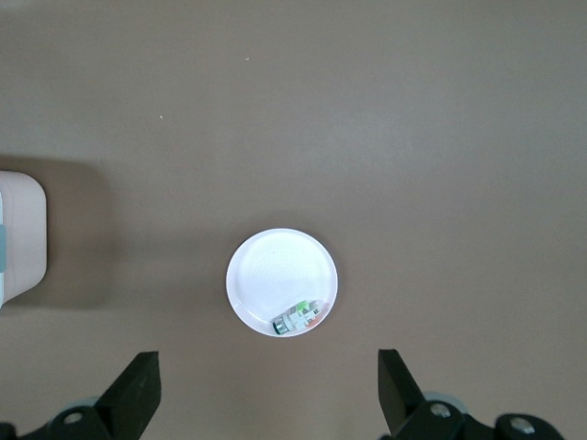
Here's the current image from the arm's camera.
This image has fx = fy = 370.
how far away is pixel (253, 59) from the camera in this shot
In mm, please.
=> 594 millimeters.
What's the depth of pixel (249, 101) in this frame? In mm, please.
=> 602 millimeters.
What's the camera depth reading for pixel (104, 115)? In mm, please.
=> 607 millimeters.
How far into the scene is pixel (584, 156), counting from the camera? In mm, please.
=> 602 millimeters.
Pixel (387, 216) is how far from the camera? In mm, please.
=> 618 millimeters.
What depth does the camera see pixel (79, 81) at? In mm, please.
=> 602 millimeters.
